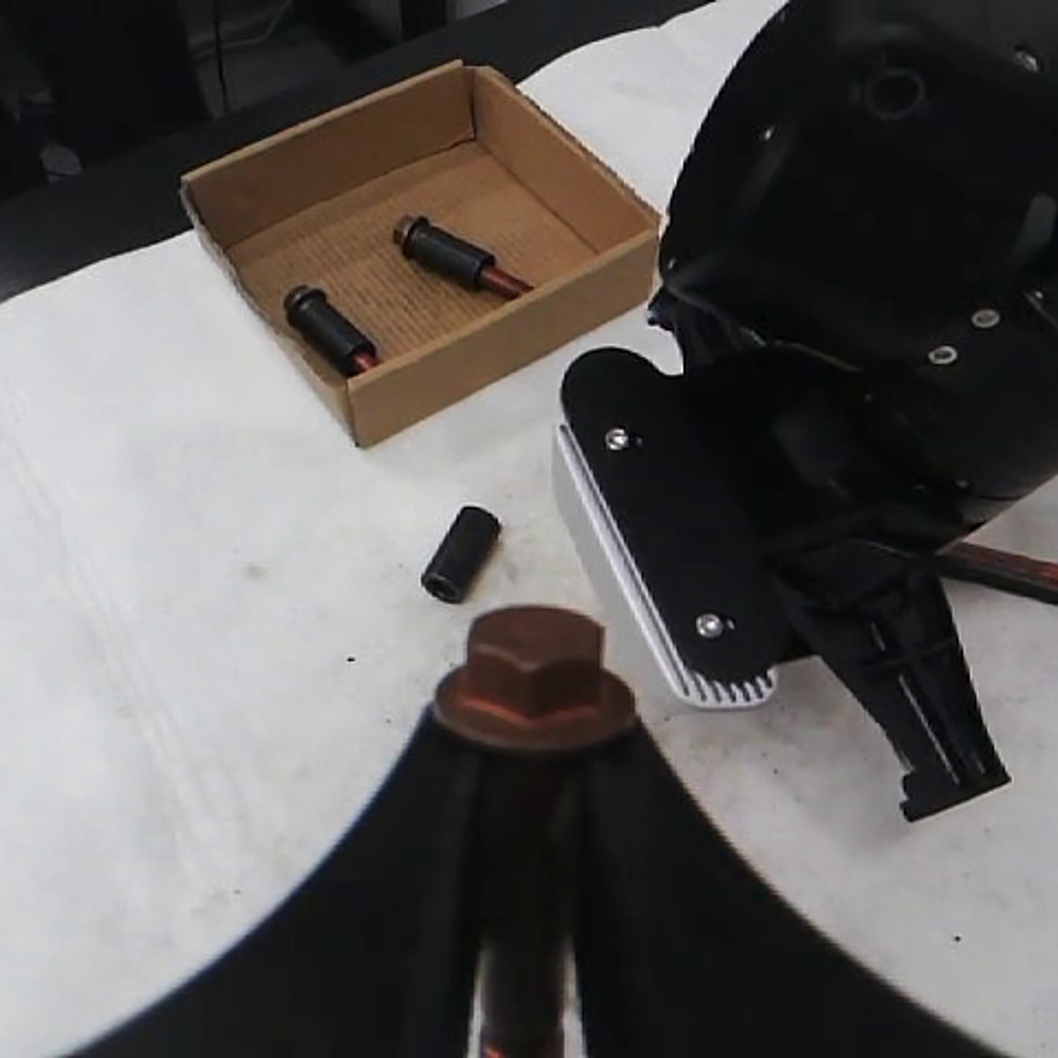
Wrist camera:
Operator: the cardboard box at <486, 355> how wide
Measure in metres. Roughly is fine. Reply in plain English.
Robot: Close to 0.16 m.
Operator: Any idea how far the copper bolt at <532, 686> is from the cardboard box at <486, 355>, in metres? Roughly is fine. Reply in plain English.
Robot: About 0.35 m.
